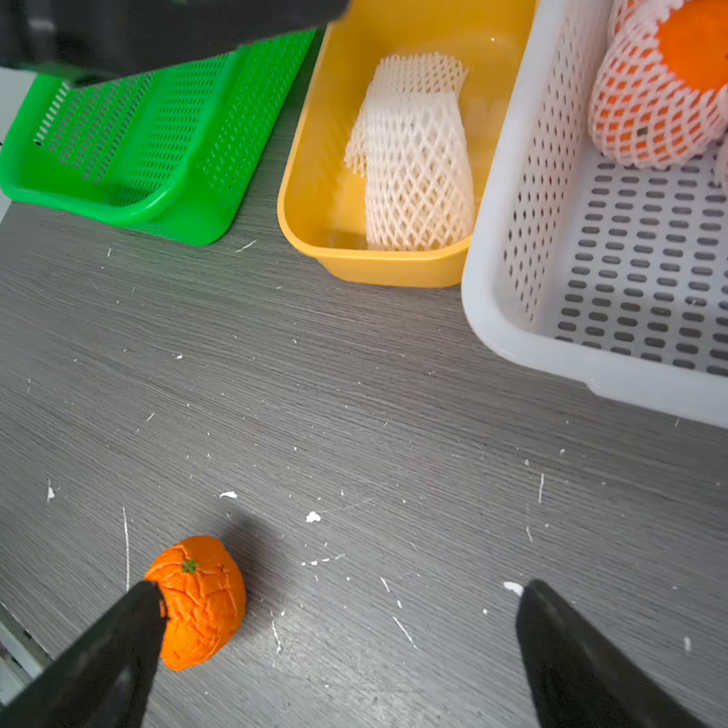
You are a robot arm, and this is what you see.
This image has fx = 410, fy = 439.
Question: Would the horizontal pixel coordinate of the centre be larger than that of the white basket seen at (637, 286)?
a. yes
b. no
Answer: b

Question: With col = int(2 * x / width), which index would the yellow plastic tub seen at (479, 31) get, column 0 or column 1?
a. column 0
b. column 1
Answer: b

